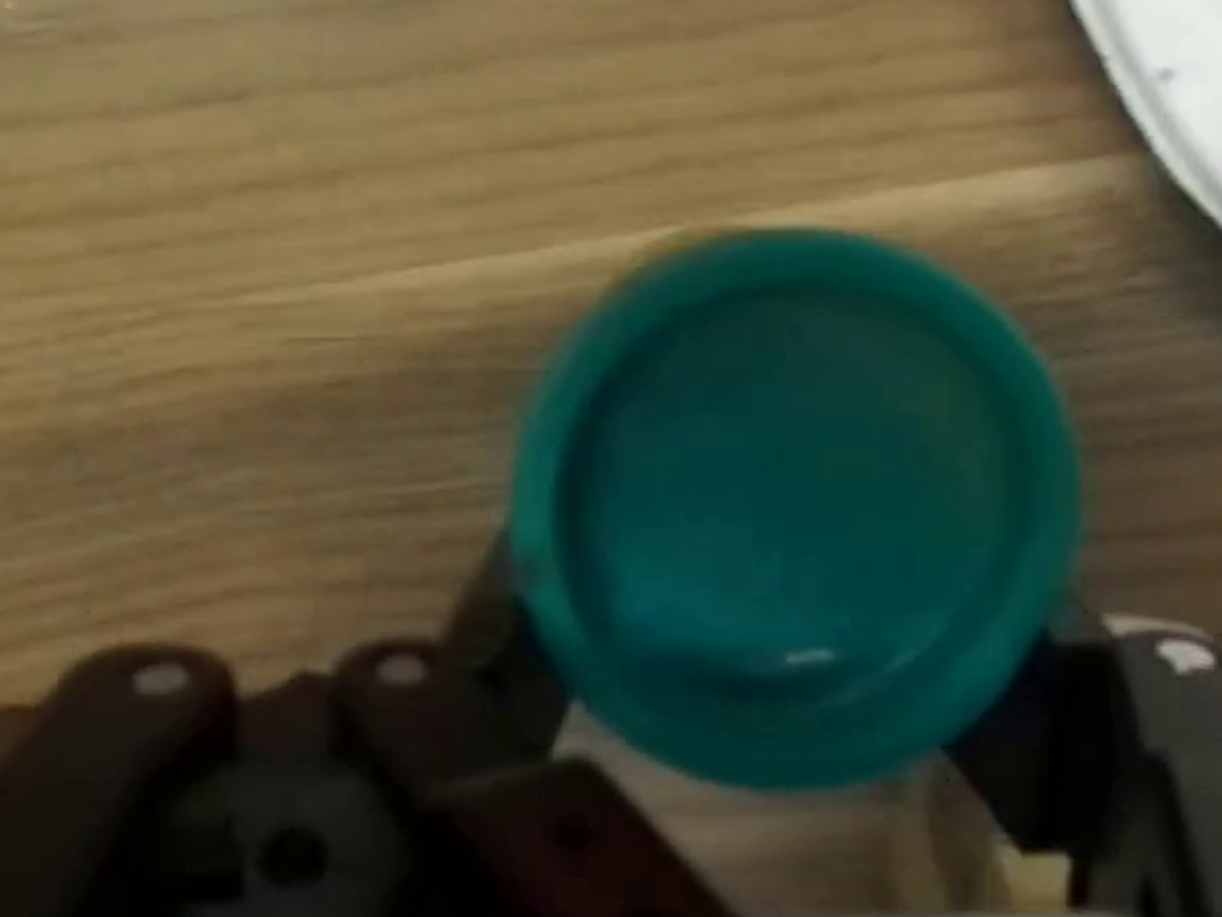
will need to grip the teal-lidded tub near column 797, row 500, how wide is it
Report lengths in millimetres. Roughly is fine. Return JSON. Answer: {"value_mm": 50}
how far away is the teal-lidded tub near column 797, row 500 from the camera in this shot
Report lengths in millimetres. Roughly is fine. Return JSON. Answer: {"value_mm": 141}
